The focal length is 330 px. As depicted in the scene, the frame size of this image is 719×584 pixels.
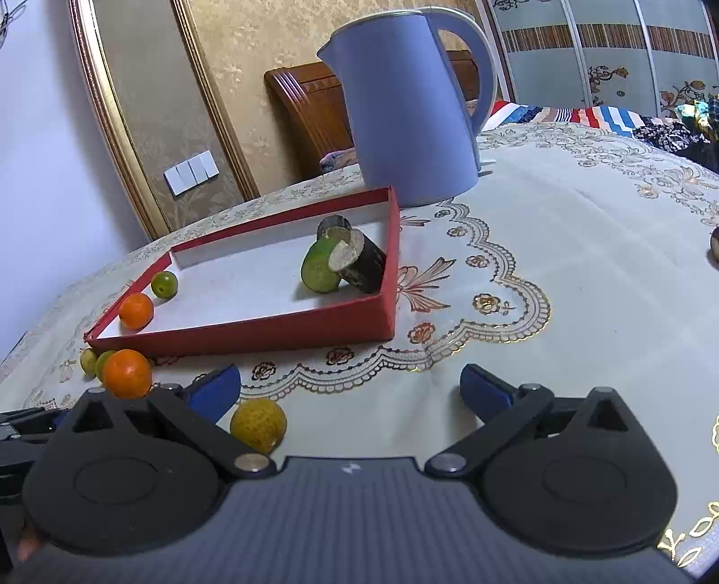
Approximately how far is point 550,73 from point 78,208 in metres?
3.665

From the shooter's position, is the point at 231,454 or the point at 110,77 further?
the point at 110,77

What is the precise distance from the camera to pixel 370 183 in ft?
1.343

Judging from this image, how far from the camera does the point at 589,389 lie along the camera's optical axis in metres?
0.124

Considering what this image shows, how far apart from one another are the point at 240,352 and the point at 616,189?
1.313ft

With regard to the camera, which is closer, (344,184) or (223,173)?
(344,184)

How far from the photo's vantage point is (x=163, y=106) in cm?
83.1

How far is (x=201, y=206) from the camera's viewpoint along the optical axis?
1005mm

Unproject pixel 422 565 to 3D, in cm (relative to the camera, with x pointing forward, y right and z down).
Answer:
(3.3, 1.0, 3.9)

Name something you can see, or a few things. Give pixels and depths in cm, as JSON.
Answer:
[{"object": "embroidered tablecloth", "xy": [562, 252], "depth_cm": 21.7}, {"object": "yellow fruit", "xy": [259, 425], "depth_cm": 14.9}]

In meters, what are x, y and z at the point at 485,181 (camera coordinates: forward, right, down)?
(0.374, 0.165, -0.128)

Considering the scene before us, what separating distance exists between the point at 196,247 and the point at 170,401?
38.1 centimetres

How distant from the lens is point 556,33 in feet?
6.537

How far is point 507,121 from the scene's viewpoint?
137.2cm

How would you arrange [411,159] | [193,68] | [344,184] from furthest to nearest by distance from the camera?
[193,68] → [344,184] → [411,159]

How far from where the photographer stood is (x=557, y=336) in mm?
159

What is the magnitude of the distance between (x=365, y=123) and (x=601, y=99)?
3.320 metres

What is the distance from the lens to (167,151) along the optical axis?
87.9cm
